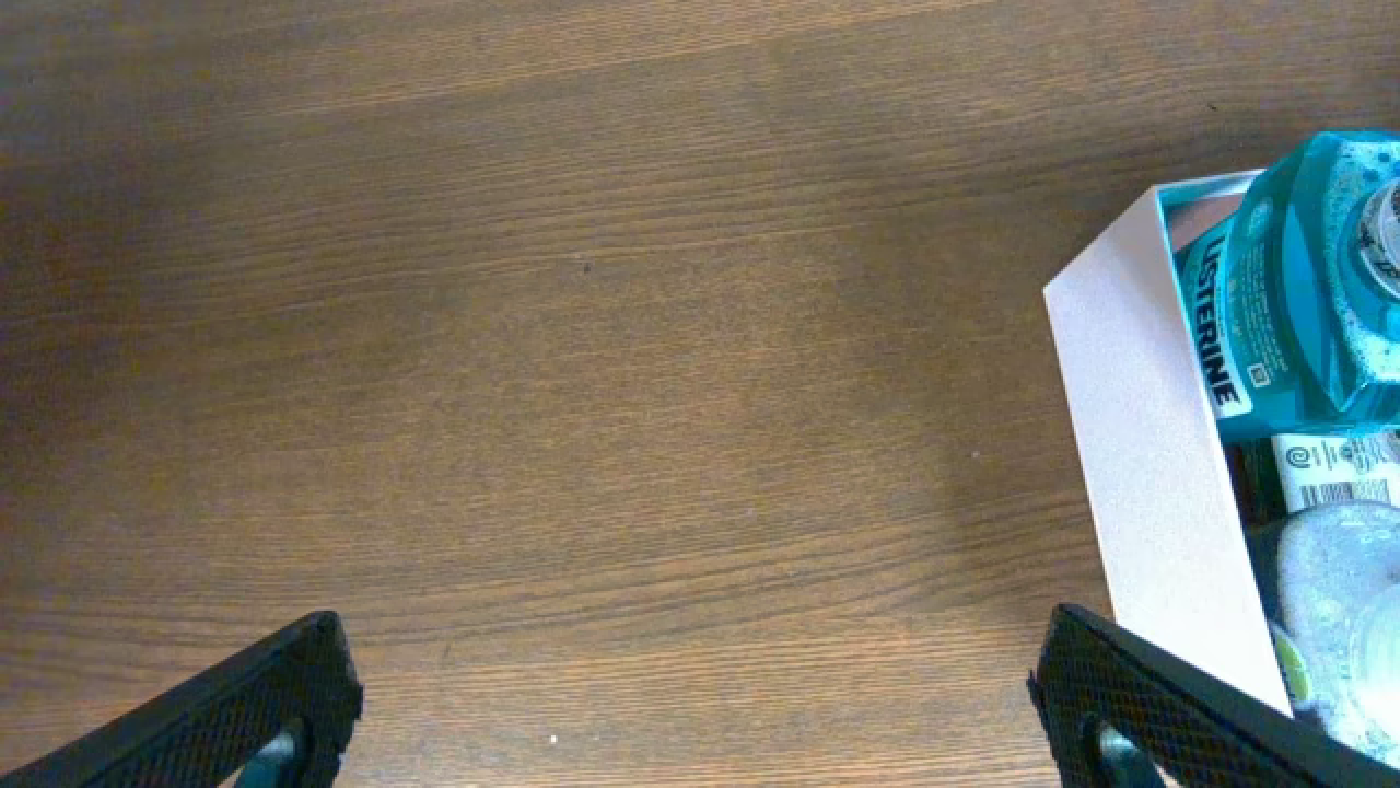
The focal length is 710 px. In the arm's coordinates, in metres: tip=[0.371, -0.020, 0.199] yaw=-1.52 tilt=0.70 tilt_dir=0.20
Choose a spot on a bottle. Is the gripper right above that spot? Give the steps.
Bottle: pixel (1291, 272)
Going straight down, the gripper lands at: (762, 590)
Offset right in the image ≈ 0.142 m
Offset up in the image ≈ 0.084 m
Image right, in the arm's axes = (cos(yaw), sin(yaw)) = (cos(-1.52), sin(-1.52)) = (0.051, -0.999)
Image up, in the arm's axes = (-sin(yaw), cos(yaw)) = (0.999, 0.051)
Move = offset right × image right + offset up × image up = 0.142 × (0.051, -0.999) + 0.084 × (0.999, 0.051) = (0.091, -0.138) m
Goal = tip + move = (0.371, -0.020) + (0.091, -0.138) = (0.462, -0.158) m
Distance to move = √(0.091² + (-0.138)²) = 0.165 m
Lined up (within 0.02 m)? 0.165 ≥ 0.02, so no
